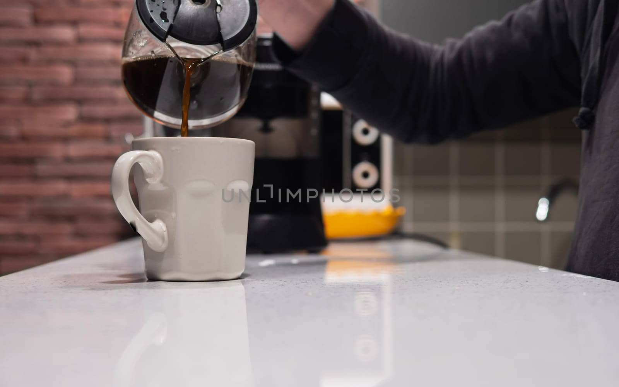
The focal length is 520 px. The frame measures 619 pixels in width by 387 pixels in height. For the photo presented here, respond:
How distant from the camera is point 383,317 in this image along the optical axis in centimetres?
31

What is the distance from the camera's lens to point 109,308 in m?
0.34

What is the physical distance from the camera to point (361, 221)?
1.06 metres

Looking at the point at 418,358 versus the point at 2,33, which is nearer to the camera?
the point at 418,358

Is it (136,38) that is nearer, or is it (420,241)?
(136,38)

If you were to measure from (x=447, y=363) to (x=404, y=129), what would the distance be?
0.68m

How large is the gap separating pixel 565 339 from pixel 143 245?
1.09ft

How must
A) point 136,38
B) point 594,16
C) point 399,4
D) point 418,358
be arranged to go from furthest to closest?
point 399,4 > point 594,16 > point 136,38 > point 418,358

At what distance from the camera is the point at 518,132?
1882 millimetres

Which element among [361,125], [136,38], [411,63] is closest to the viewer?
[136,38]

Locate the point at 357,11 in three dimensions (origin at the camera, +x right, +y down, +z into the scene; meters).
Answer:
(0.06, -0.25, 0.71)

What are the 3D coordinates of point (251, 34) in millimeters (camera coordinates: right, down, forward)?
(-56, -154, 507)

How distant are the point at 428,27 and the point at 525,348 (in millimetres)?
1446

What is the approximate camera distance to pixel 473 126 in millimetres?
886

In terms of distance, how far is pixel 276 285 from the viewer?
0.44 metres

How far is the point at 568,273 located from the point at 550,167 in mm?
1507

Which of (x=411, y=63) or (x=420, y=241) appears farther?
(x=420, y=241)

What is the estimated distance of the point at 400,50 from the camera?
31.3 inches

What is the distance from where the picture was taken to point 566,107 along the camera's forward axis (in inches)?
33.0

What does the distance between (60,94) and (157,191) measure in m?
1.45

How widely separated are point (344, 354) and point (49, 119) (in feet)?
5.58

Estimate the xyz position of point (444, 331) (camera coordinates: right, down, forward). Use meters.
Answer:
(0.07, 0.07, 0.28)

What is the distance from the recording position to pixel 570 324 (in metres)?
0.29
